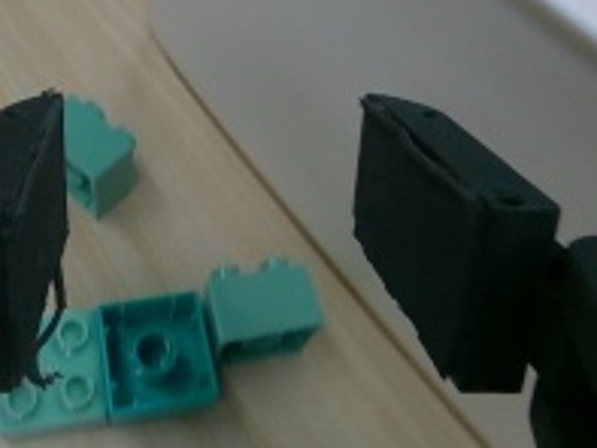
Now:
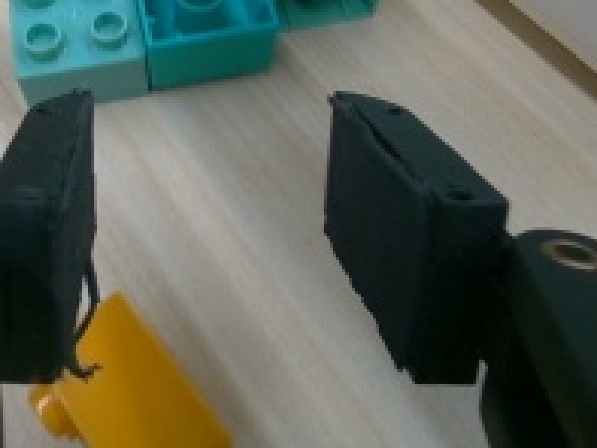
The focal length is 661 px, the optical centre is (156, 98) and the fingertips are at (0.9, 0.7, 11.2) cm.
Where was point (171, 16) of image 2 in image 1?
[130, 368]
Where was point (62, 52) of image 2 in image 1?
[37, 412]
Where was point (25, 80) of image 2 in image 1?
[5, 433]
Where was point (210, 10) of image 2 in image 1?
[161, 373]
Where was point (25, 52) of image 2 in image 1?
[7, 414]
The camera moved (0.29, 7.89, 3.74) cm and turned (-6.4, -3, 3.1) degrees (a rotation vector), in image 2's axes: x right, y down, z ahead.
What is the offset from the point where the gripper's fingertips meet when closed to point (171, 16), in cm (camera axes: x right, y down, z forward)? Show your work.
In image 1: (130, 368)
Lens distortion: small
With the camera's turn undone = (130, 368) rotated by (6.4, 3, -3.1) degrees = (177, 285)
Disparity in y = 285 - 16 = 269 px
Pixels from centre = 285 - 98 = 187 px
Depth = (focal length × move down - pixels from centre × move ahead) / disparity = (661 × 7.89 - 187 × 3.74) / 269 = (5215.29 - 699.38) / 269 = 4515.91 / 269 = 16.8 cm
Right of the camera = (x - centre x) × depth / focal length = (171 - 156) × 16.8 / 661 = 0.4 cm
Down from the camera = (y - centre y) × depth / focal length = (16 - 98) × 16.8 / 661 = -2.1 cm
Offset = (right, down, depth) - fingertips = (0.4, -2.1, 16.8) - (0.9, 0.7, 11.2) = (-0.5, -2.8, 5.6) cm
Between the fingers? no
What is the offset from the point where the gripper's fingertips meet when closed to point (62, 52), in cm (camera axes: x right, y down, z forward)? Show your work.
In image 1: (37, 412)
Lens distortion: small
With the camera's turn undone = (37, 412) rotated by (6.4, 3, -3.1) degrees = (91, 329)
Disparity in y = 329 - 52 = 277 px
Pixels from centre = 329 - 98 = 231 px
Depth = (focal length × move down - pixels from centre × move ahead) / disparity = (661 × 7.89 - 231 × 3.74) / 277 = (5215.29 - 863.94) / 277 = 4351.35 / 277 = 15.7 cm
Right of the camera = (x - centre x) × depth / focal length = (62 - 156) × 15.7 / 661 = -2.2 cm
Down from the camera = (y - centre y) × depth / focal length = (52 - 98) × 15.7 / 661 = -1.1 cm
Offset = (right, down, depth) - fingertips = (-2.2, -1.1, 15.7) - (0.9, 0.7, 11.2) = (-3.1, -1.8, 4.5) cm
Between the fingers? no
